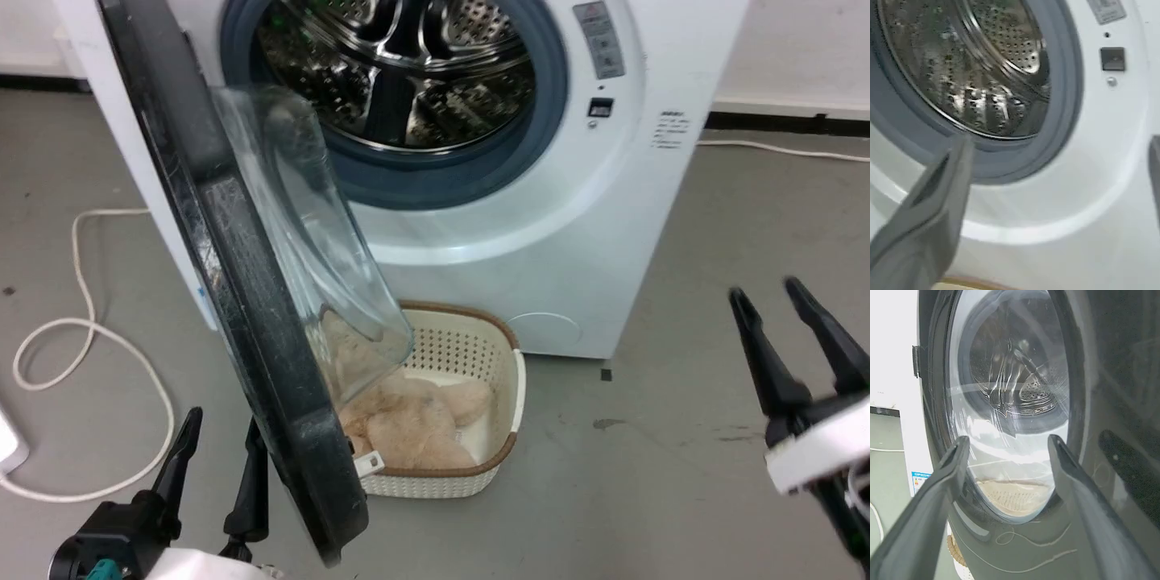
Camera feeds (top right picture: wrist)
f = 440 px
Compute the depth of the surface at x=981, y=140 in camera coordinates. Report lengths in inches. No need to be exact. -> 23 inches.
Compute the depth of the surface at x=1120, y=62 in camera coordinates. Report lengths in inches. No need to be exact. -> 15 inches.
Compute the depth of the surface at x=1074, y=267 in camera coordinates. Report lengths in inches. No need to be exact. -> 21 inches.
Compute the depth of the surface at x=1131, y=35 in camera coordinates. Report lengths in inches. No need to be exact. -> 14 inches.
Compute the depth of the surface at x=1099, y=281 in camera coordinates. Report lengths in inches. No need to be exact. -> 21 inches.
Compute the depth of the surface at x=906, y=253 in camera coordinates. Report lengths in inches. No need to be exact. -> 3 inches.
